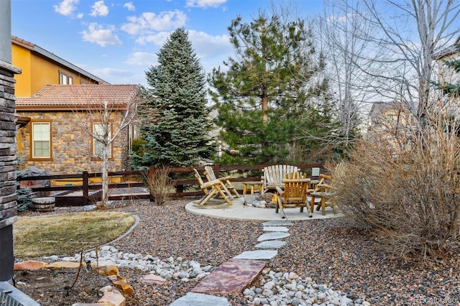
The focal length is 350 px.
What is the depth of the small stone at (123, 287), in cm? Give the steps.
Edge pixels: (117, 281), (132, 295)
Physical size ~ 17.3 cm
Size in pixels = sqrt((132 - 117)**2 + (295 - 281)**2) = 21 px
Depth = focal length * physical size / size in pixels = 350 * 17.3 / 21 = 288.3 cm
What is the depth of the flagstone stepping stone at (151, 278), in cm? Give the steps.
Edge pixels: (139, 279), (167, 281)
Physical size ~ 27.6 cm
Size in pixels = sqrt((167 - 139)**2 + (281 - 279)**2) = 28 px
Depth = focal length * physical size / size in pixels = 350 * 27.6 / 28 = 345.0 cm
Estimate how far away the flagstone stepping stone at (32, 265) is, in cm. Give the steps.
Edge pixels: (13, 265), (46, 265)
Physical size ~ 31.9 cm
Size in pixels = 46 - 13 = 33 px
Depth = focal length * physical size / size in pixels = 350 * 31.9 / 33 = 338.3 cm
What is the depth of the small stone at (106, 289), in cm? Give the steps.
Edge pixels: (99, 290), (113, 287)
Physical size ~ 11.4 cm
Size in pixels = sqrt((113 - 99)**2 + (290 - 287)**2) = 14 px
Depth = focal length * physical size / size in pixels = 350 * 11.4 / 14 = 285.0 cm
